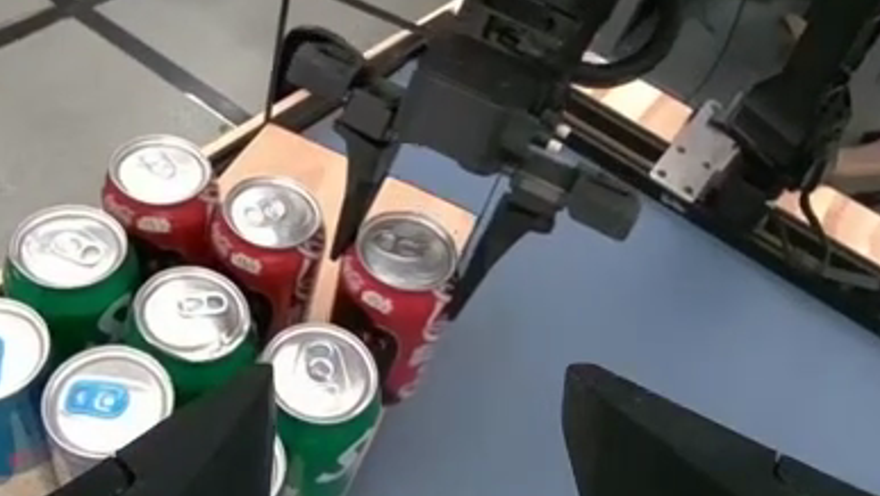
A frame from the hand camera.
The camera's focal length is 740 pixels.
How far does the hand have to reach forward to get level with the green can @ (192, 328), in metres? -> 0.218 metres
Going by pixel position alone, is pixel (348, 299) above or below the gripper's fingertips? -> Above
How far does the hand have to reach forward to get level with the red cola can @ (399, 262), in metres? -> 0.268 metres
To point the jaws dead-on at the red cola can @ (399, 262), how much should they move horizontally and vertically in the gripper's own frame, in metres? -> Right 0.013 metres / down 0.074 metres
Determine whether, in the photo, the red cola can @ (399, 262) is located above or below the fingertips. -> Above
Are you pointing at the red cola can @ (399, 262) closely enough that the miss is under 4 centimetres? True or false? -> False
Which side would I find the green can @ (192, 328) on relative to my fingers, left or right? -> Left
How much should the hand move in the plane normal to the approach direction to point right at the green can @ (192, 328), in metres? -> Left 0.086 metres / down 0.089 metres
